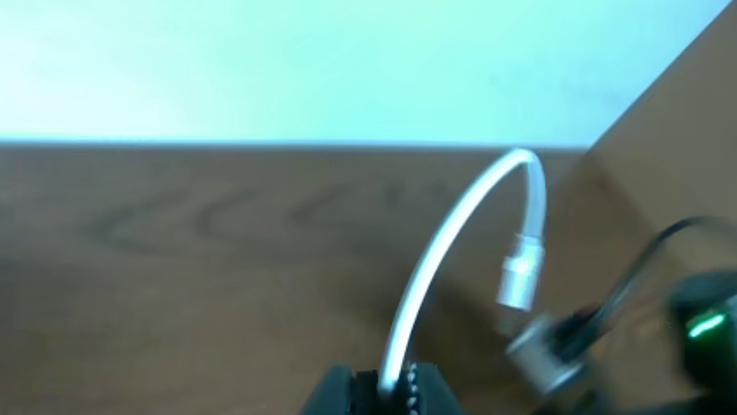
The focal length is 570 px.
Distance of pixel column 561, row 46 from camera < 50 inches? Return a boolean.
true
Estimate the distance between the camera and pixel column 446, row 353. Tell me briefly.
22.7 inches from the camera.
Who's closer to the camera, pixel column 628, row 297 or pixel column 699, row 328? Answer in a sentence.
Pixel column 699, row 328 is the nearer one.
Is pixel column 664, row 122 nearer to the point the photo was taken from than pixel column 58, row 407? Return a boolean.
false
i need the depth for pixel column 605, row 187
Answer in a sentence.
It's 39.8 inches away.
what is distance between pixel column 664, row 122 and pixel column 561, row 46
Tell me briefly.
13.1 inches or so.
